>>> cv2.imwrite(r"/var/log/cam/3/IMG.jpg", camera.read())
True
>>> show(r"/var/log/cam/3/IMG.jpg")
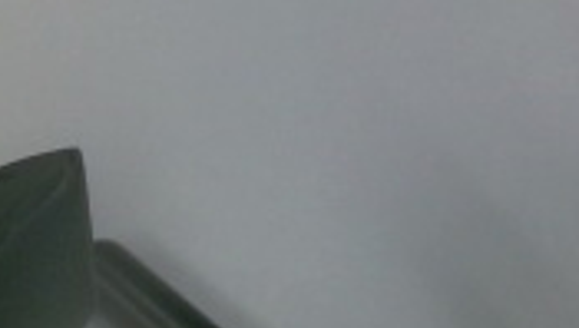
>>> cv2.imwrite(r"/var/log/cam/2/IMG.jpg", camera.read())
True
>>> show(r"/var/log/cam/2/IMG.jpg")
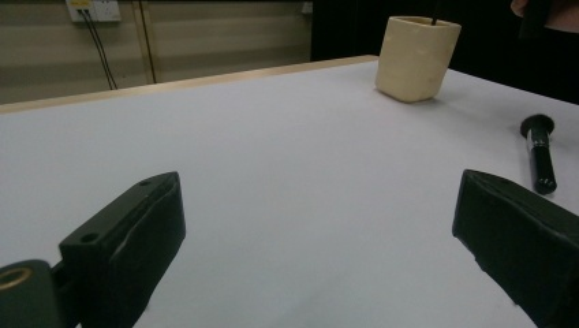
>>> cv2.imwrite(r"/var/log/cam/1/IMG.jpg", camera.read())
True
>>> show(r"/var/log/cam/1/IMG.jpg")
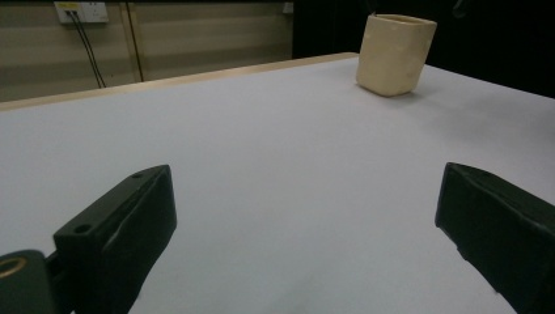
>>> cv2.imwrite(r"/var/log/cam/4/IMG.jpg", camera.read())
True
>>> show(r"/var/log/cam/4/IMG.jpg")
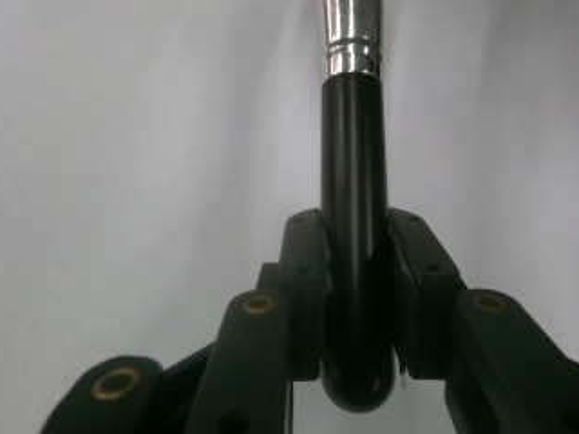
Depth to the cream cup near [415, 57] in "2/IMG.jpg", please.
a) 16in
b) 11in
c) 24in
a)
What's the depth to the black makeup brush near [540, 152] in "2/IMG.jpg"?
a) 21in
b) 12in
b)
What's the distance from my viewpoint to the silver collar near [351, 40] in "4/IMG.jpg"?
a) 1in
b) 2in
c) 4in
c)
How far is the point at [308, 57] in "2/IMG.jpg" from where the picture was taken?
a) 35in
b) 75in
b)
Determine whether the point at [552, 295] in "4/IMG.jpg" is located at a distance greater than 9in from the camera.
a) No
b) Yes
a)
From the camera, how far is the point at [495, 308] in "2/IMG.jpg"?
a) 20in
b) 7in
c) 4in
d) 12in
b)
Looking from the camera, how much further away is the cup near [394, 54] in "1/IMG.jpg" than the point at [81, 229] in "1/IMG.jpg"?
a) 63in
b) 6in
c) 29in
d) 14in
d)
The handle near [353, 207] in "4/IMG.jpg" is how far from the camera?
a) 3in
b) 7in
a)
